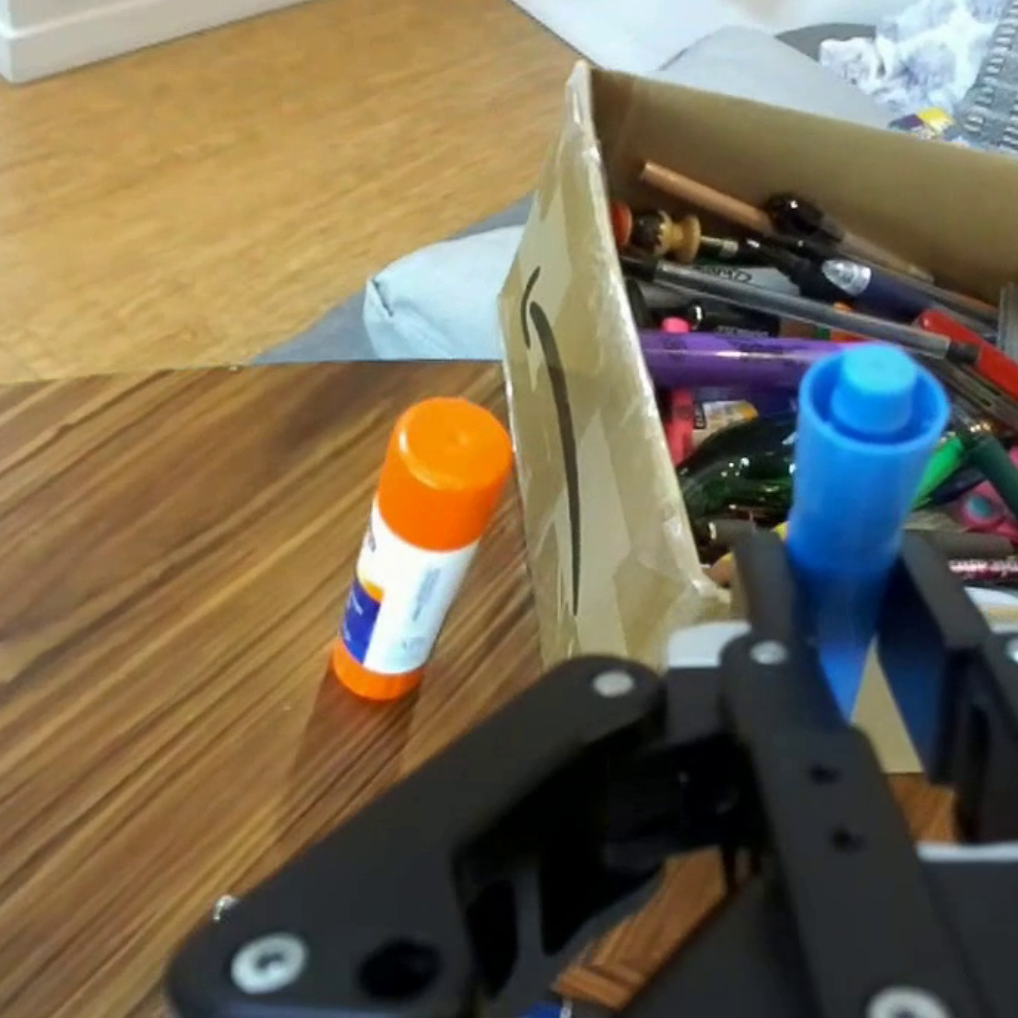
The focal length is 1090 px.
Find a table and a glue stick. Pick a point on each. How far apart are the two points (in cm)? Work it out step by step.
Table: at (58, 619), depth ≈ 29.2 cm
Glue stick: at (413, 573), depth ≈ 25.8 cm
Gap in the image plane ≈ 10.3 cm
Depth gap = 29.2 − 25.8 = 3.4 cm
Distance = √(gap in the image plane² + depth gap²) = √(10.3² + 3.4²) = 10.8 cm
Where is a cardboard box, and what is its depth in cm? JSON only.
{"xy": [611, 561], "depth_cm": 28.0}
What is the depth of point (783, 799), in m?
0.094
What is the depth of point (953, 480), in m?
0.374
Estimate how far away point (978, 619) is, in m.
0.139
